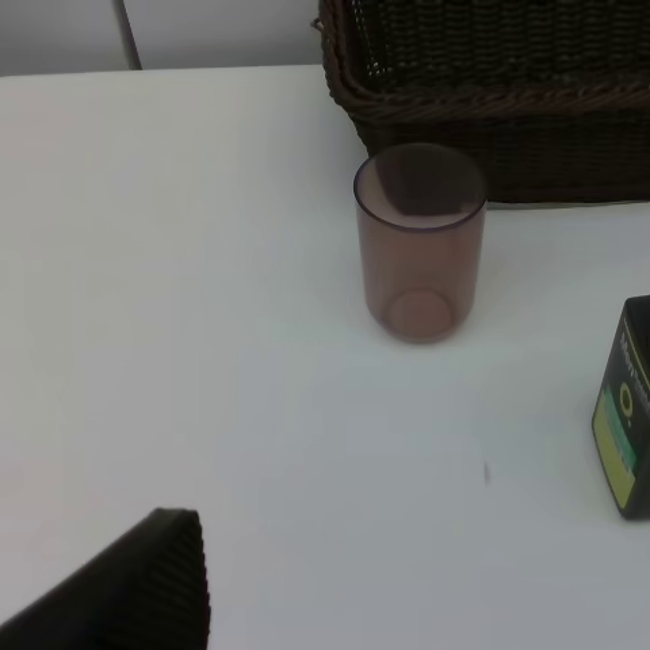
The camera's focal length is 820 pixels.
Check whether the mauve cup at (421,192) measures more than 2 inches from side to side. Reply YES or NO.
YES
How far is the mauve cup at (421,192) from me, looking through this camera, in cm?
around 43.8 centimetres
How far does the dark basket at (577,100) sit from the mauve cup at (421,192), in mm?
around 106 millimetres
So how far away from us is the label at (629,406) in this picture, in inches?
around 14.7 inches
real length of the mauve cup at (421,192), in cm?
around 10.9 centimetres
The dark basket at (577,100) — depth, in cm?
around 46.3 centimetres
